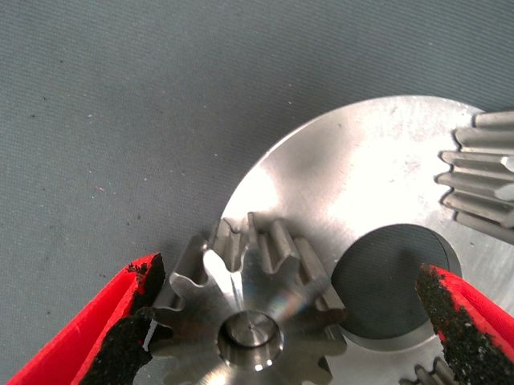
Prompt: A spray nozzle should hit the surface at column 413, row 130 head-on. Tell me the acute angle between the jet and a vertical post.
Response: 2 deg

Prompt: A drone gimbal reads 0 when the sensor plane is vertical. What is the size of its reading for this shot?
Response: 79 deg

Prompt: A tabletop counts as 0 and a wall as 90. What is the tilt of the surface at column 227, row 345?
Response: 40 deg

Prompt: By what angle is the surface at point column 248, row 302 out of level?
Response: 8 deg

